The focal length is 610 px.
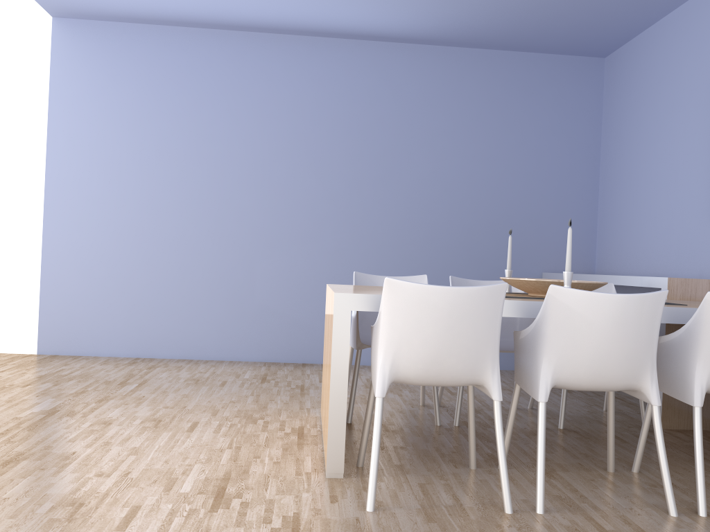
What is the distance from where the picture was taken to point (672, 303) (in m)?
2.91

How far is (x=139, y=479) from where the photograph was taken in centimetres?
227

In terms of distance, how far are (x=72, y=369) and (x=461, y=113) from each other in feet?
11.9

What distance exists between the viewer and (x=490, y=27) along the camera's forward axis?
4.70 metres

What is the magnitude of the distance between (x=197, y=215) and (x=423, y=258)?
1.90 metres

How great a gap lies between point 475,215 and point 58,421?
137 inches

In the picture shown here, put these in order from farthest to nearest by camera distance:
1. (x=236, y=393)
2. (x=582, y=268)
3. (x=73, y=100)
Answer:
(x=582, y=268)
(x=73, y=100)
(x=236, y=393)

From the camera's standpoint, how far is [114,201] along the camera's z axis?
16.2 feet

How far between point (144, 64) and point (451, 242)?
9.49 feet

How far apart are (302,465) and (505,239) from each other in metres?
3.24

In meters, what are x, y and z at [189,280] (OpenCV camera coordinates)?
(-1.34, 0.12, 5.00)

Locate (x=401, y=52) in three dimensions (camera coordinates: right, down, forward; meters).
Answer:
(0.38, -1.77, 5.12)

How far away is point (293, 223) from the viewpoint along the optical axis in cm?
506

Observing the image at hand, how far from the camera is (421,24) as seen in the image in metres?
4.71

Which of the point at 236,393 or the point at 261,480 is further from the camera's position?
the point at 236,393

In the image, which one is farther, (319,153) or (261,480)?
(319,153)

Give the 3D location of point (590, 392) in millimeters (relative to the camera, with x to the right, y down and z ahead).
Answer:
(1676, 901, 4377)

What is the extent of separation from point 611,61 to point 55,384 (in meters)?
4.87

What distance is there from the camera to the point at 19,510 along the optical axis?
1950mm

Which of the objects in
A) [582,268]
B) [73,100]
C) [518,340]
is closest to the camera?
[518,340]

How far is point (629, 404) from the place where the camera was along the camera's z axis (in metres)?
4.01

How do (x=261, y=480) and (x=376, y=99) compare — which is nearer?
(x=261, y=480)

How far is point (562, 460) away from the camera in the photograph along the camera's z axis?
2735 millimetres
